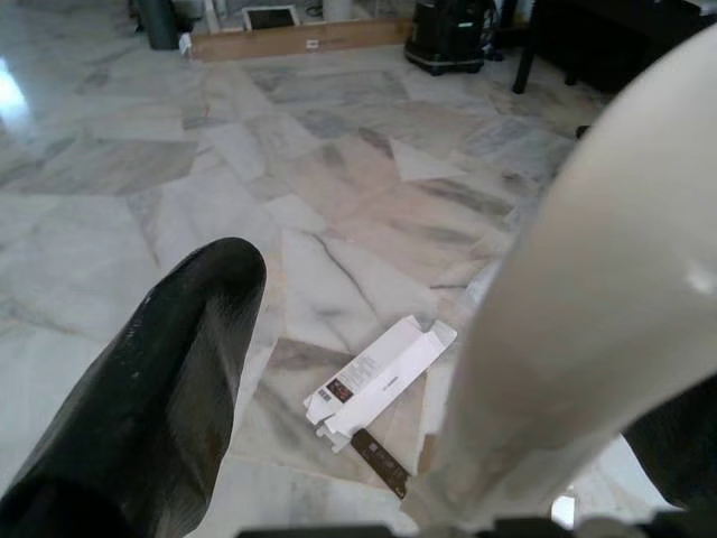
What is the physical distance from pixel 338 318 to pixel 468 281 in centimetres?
32.7

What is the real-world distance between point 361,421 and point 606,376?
77.6 cm

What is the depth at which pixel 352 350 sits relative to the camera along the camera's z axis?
3.043 feet

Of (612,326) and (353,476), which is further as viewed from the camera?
(353,476)

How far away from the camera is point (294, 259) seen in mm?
1103

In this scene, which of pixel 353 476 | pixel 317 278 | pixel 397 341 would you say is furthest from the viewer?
pixel 317 278

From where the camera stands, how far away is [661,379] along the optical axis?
6.3 centimetres

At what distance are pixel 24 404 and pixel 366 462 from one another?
2.066ft

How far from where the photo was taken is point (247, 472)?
0.752 m

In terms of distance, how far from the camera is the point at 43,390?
0.836 meters

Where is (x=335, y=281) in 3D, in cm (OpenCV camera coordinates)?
(-5.6, 3.9, 105.5)

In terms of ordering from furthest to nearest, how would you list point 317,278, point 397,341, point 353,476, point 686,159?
point 317,278, point 397,341, point 353,476, point 686,159

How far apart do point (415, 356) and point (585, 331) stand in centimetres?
84.2

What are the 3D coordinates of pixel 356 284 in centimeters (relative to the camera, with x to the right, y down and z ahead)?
(-0.6, 4.5, 105.6)

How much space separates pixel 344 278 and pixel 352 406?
34.3 centimetres

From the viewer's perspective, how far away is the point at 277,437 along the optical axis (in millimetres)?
794

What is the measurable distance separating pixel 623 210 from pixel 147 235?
122.6 centimetres

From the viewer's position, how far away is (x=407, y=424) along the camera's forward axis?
822 mm

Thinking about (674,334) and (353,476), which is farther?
(353,476)

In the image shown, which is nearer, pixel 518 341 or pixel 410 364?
pixel 518 341

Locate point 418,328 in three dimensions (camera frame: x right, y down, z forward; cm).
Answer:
(12.1, 13.1, 92.5)

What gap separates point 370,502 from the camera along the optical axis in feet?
2.382

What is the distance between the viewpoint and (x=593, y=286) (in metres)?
0.060
